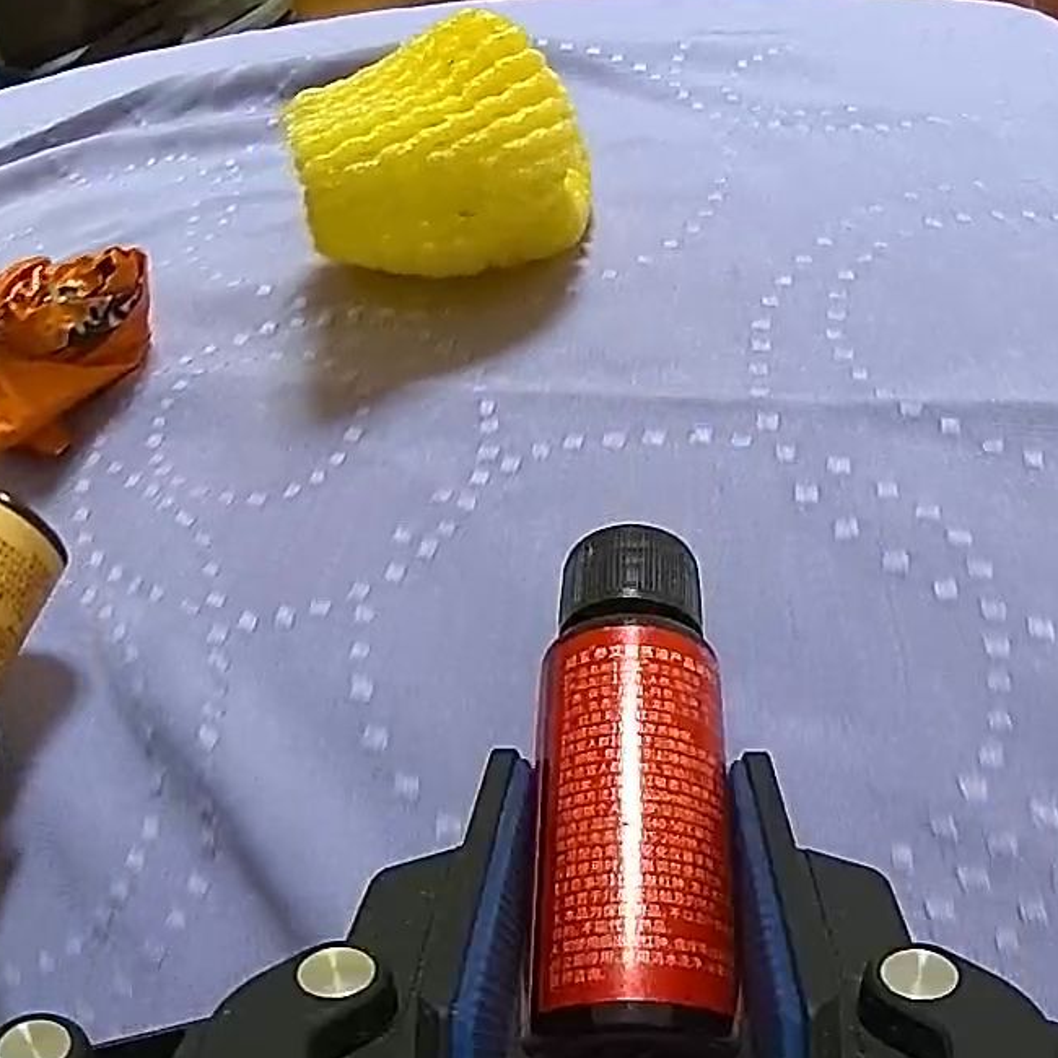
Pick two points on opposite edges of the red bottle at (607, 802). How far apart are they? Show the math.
Physical size ≈ 2.2 cm
Endpoints: (536, 802), (730, 802)
Size in pixels = 730 - 536 = 194 px
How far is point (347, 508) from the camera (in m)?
0.181
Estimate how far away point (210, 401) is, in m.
0.208
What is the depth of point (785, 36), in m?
0.305
